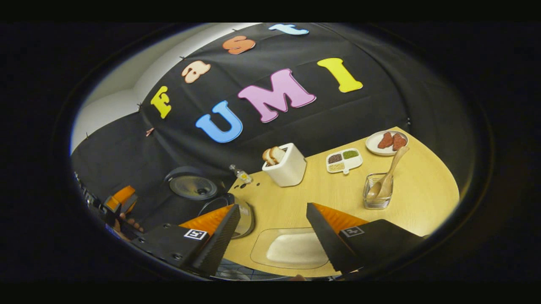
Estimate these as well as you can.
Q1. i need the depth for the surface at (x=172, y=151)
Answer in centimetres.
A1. about 83.0cm

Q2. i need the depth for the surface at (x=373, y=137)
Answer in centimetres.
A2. about 42.3cm

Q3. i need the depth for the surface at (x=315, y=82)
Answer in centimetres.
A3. about 48.5cm

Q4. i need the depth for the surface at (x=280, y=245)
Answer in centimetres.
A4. about 31.6cm

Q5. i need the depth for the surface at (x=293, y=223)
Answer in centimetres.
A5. about 37.8cm

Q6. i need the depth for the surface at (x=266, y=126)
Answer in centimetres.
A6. about 71.6cm

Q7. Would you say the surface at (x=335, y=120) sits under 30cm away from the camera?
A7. nope

